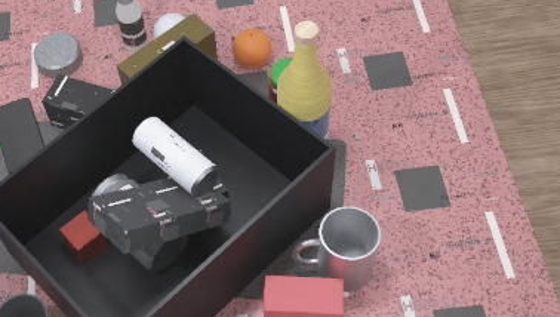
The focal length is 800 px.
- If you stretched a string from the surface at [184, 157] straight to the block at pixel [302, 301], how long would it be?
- about 10.0 inches
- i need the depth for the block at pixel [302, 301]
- about 43.8 inches
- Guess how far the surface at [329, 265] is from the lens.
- about 44.2 inches
